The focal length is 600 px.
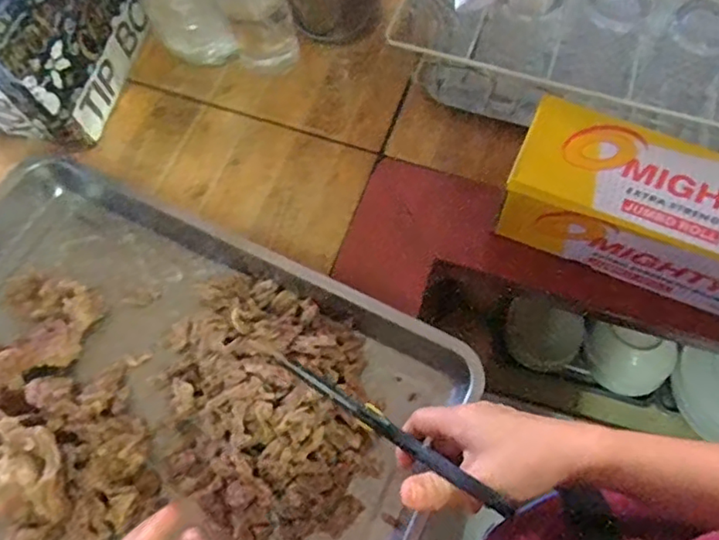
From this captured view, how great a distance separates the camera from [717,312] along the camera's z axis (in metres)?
0.55

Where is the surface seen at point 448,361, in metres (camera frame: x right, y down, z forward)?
(0.081, 0.081, 0.542)

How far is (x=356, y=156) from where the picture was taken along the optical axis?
648mm

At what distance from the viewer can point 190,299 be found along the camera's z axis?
0.60 meters

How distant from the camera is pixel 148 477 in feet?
1.81

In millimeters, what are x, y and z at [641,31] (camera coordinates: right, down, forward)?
(260, -221, 512)

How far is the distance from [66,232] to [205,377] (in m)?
0.21

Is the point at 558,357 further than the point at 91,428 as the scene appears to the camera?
Yes

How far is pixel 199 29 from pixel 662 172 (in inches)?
19.39

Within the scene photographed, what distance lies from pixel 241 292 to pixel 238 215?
0.09 meters

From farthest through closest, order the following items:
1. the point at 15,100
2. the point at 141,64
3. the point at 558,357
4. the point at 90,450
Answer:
1. the point at 558,357
2. the point at 141,64
3. the point at 15,100
4. the point at 90,450

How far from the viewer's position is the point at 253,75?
0.69m

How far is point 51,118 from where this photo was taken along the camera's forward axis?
617mm

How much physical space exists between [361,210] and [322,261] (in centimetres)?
6.6

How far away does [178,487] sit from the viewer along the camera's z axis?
54.6cm

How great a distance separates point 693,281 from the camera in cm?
52.6

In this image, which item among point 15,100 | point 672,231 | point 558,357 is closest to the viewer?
point 672,231

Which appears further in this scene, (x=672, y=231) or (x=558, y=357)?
(x=558, y=357)

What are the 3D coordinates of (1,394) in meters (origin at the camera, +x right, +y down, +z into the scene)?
(-0.292, 0.101, 0.563)

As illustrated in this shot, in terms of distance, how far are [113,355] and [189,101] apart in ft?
0.92

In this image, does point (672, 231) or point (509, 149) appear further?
point (509, 149)

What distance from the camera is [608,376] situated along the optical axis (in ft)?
3.71

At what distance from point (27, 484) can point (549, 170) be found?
470mm
